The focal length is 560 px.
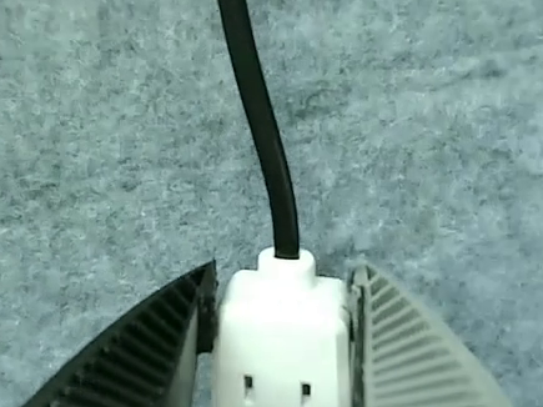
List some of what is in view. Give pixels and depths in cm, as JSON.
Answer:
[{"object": "outlet socket", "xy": [278, 388], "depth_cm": 11.8}]

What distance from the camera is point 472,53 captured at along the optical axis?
0.133 metres

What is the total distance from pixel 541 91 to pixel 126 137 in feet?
0.325

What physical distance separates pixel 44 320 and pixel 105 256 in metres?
0.024

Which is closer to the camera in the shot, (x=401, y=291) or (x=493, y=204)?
(x=401, y=291)

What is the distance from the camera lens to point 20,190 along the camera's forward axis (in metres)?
0.137

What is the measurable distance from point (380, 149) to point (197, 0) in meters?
0.055

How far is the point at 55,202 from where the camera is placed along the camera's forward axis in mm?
138

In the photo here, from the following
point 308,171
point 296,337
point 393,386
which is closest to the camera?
point 393,386

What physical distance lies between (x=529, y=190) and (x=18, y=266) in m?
0.128

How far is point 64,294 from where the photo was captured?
14.3 centimetres

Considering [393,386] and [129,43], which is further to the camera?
[129,43]

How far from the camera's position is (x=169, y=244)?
0.141 metres

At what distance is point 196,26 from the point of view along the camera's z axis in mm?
130

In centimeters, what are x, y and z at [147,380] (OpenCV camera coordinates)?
(-2.1, 3.0, 9.4)

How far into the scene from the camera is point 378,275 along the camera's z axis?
0.405 ft

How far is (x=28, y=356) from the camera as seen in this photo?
0.147 metres

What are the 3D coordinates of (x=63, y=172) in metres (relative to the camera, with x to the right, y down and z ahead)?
(-0.051, -0.007, 0.136)
